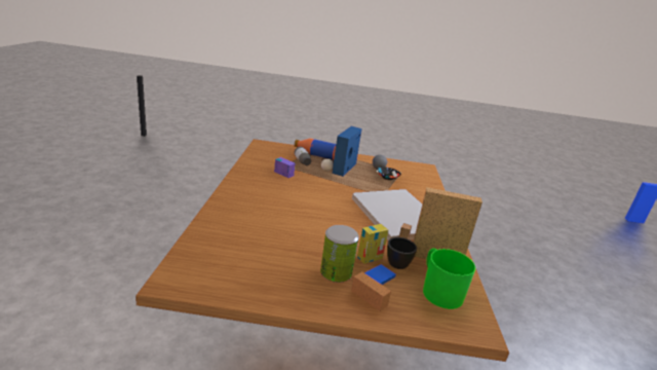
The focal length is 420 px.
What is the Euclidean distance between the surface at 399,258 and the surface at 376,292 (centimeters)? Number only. 14.8
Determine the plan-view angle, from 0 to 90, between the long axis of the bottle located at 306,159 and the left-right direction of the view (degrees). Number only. 69
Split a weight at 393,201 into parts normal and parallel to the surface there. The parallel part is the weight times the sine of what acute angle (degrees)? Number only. 0
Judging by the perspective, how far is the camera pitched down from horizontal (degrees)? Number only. 25
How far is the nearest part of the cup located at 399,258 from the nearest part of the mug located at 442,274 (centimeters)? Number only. 2.7
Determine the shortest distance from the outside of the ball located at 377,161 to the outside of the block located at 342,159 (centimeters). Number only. 5.7
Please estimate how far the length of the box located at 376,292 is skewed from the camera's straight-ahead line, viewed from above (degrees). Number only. 49
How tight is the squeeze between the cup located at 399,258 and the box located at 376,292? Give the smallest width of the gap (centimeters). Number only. 10.9
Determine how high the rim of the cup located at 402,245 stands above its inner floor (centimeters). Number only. 4.9
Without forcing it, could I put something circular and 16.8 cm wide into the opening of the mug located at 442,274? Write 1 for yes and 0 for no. 0
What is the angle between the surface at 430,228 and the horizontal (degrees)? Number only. 90
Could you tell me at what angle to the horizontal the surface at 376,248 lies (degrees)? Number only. 90
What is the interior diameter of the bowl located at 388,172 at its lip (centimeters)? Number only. 8.5
